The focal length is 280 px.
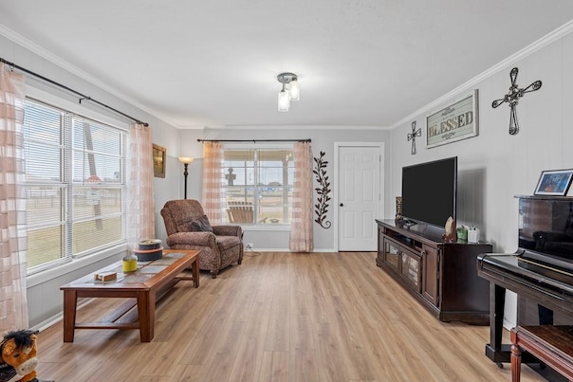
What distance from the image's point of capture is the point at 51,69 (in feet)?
8.00

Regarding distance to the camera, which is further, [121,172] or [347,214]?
[347,214]

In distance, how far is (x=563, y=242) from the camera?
1608 mm

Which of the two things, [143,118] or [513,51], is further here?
[143,118]

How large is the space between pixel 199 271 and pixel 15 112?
8.22 ft

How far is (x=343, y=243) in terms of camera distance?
511cm

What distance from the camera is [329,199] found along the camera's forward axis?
5086 millimetres

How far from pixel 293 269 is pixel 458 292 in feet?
7.02

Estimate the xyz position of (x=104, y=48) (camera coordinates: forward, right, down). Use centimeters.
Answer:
(225, -148, -116)

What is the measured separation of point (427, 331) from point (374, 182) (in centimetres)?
310

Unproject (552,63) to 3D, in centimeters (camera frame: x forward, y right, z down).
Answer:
(203, 197, -95)

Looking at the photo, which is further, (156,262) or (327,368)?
(156,262)

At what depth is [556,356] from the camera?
4.34 feet

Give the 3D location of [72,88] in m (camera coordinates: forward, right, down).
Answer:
(2.68, -2.06, -0.99)

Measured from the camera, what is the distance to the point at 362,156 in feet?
16.7

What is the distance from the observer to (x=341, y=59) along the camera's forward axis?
2.40m

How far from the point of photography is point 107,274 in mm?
2290

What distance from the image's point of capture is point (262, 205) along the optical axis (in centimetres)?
523

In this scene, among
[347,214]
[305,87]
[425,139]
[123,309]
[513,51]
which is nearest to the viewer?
[513,51]

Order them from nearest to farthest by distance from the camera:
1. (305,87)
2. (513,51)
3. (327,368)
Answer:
(327,368), (513,51), (305,87)

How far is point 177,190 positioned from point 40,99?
2.87 m

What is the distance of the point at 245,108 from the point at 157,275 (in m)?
2.53

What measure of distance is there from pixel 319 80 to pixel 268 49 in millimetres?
820
